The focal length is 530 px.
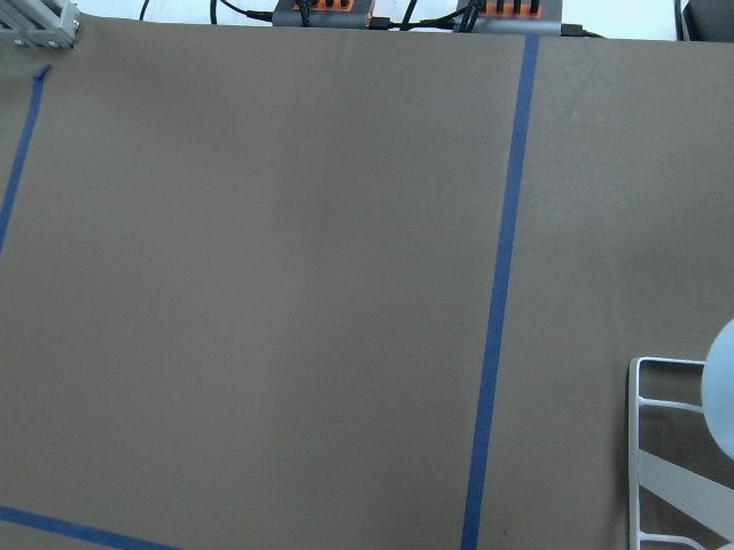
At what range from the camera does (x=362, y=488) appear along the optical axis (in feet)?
1.147

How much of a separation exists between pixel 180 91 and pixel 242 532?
33.6cm

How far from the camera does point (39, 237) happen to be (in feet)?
1.393

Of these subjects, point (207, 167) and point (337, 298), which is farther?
point (207, 167)

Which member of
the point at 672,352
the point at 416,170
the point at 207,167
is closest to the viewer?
the point at 672,352

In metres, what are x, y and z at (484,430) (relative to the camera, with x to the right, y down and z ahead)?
(0.075, 0.102, 0.344)

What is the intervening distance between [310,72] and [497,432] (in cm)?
29.7

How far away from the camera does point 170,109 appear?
0.426 m

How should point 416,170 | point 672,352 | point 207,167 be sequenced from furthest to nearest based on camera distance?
point 207,167
point 416,170
point 672,352

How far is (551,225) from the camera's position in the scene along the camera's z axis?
0.361 m

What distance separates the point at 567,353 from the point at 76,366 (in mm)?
354

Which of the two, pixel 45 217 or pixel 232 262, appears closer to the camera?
pixel 232 262

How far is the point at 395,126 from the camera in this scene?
393 mm

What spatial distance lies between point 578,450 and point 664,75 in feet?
0.859

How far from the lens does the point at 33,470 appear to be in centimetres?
38.9

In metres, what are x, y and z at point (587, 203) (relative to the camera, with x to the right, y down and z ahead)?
(0.149, -0.048, 0.360)

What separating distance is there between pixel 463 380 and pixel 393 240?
108mm

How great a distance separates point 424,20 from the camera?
19.16 inches

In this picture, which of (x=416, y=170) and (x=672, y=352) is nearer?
(x=672, y=352)

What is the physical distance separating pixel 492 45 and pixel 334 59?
0.120 meters

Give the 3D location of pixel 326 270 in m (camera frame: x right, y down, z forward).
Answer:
(-0.030, -0.002, 0.381)

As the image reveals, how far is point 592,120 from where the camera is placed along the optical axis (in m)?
0.369

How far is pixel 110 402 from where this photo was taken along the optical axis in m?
0.389
